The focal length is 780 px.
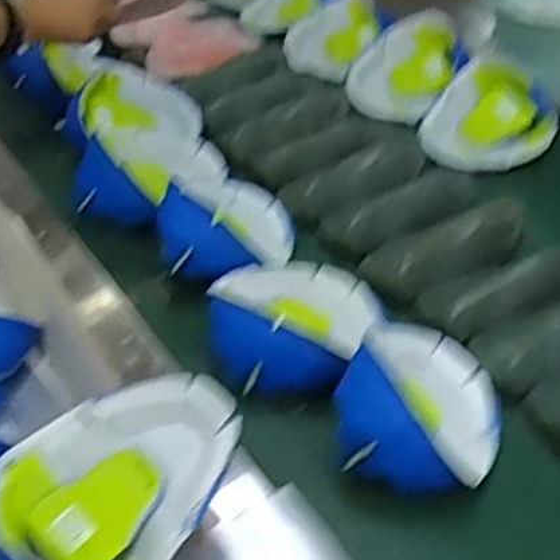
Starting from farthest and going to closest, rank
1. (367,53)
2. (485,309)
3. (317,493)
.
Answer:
(367,53) > (485,309) > (317,493)

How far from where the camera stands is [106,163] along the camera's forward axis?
1038 mm

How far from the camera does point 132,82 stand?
49.23 inches

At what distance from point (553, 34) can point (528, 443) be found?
3.117 ft

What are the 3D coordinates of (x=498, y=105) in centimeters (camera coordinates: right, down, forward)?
(33.0, -26.3, 119.5)

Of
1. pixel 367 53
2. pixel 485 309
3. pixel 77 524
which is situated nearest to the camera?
pixel 77 524

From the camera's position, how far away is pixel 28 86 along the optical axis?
1.33 meters

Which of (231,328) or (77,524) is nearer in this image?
(77,524)

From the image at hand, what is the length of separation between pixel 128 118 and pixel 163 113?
0.06m

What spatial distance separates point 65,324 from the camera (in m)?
0.86

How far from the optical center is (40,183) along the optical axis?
119.8 cm

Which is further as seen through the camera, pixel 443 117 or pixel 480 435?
pixel 443 117

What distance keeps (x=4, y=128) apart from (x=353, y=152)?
63.4cm

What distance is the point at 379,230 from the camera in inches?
38.63

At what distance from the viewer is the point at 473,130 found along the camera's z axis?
1.21 meters

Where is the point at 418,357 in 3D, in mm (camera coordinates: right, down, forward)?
(147, 83, 824)

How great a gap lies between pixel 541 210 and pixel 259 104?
0.44m

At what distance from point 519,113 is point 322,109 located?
295mm

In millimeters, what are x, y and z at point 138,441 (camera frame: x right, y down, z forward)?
(-118, 135, 652)

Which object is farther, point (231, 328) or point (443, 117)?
point (443, 117)

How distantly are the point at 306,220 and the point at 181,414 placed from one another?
46.2 cm

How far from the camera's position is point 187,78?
135.9 cm

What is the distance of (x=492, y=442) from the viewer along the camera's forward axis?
752 millimetres
